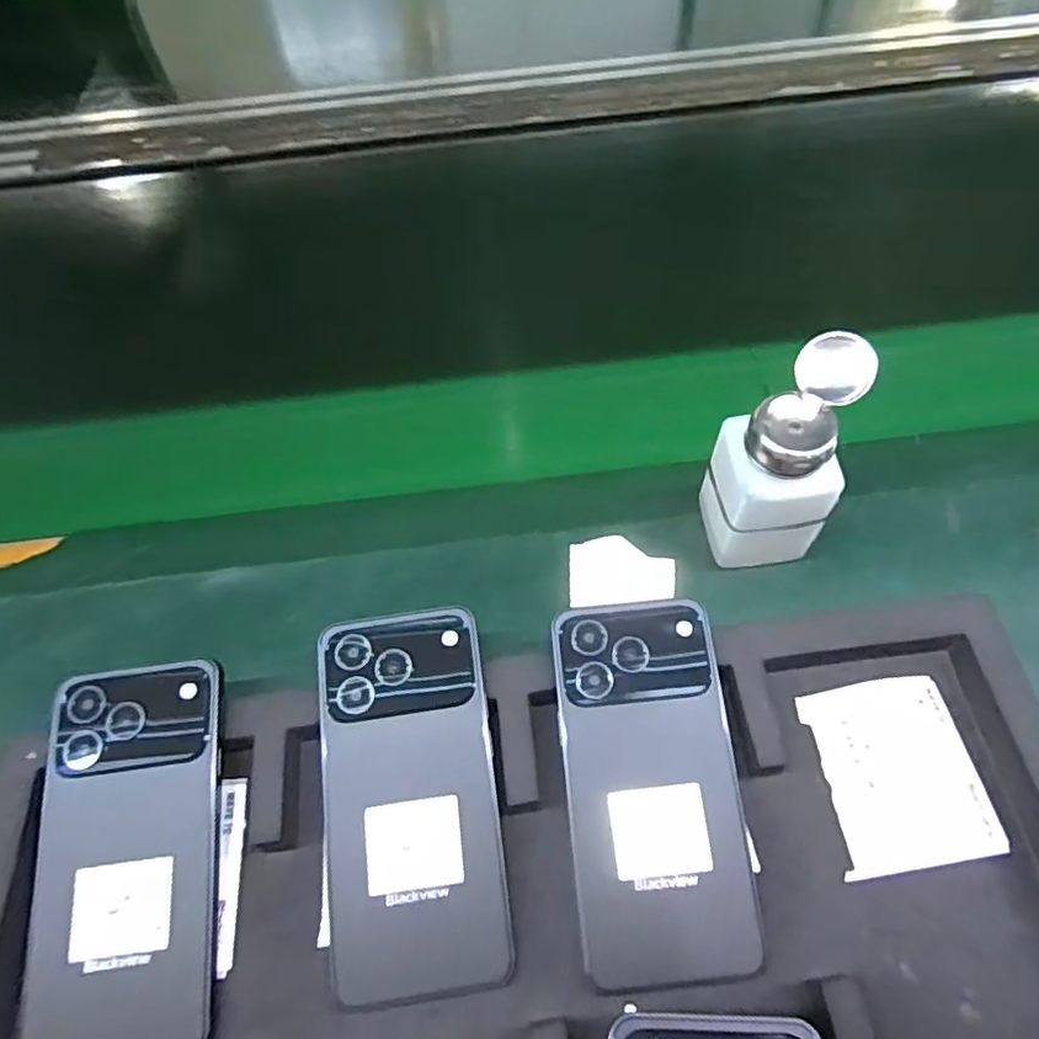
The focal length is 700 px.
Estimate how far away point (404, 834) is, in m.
0.310
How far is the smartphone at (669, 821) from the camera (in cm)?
31.2
